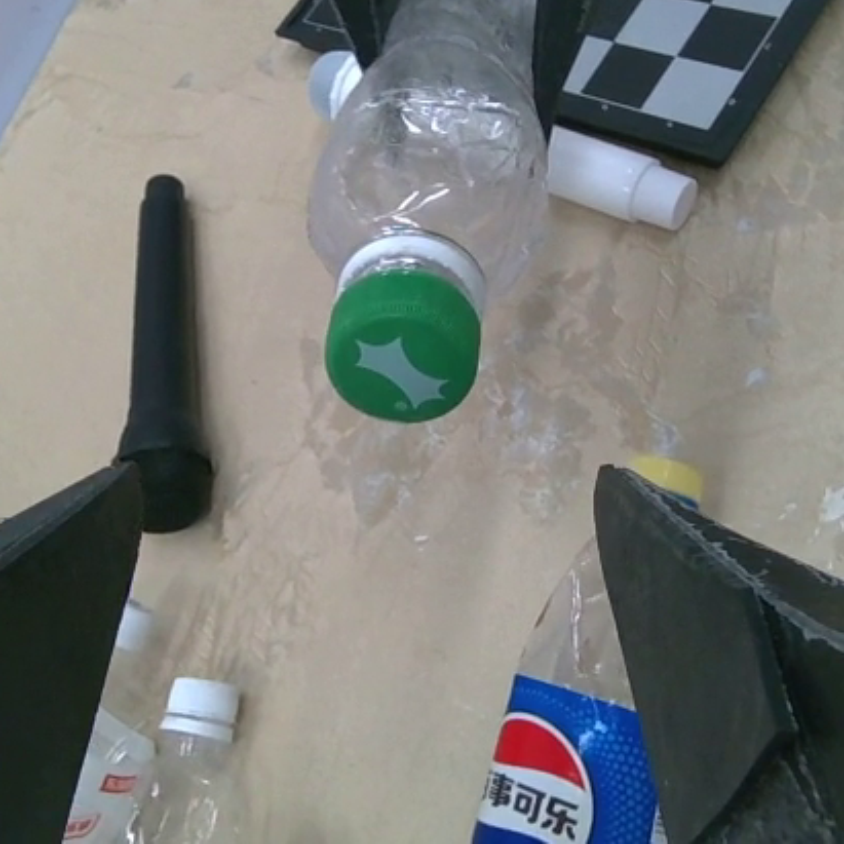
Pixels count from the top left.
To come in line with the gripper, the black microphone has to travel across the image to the right.
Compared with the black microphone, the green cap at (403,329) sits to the right in the photo.
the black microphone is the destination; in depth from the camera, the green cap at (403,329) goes farther
